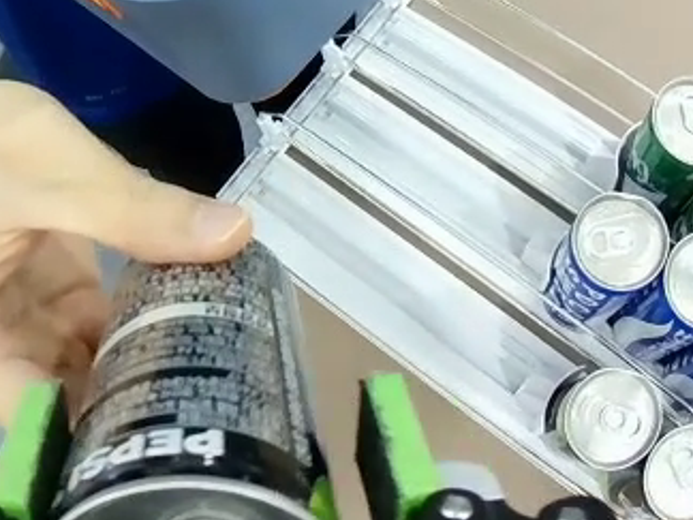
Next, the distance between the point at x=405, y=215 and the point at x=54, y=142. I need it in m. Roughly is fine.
Best guess: 0.37 meters.
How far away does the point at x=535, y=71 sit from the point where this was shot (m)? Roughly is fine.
Estimated at 0.55 meters.
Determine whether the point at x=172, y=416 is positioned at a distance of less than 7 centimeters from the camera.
no
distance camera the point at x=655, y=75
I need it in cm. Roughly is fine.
54 centimeters or so.
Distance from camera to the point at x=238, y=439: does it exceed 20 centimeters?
no
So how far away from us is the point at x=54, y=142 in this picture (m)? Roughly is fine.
It's 0.19 meters away.
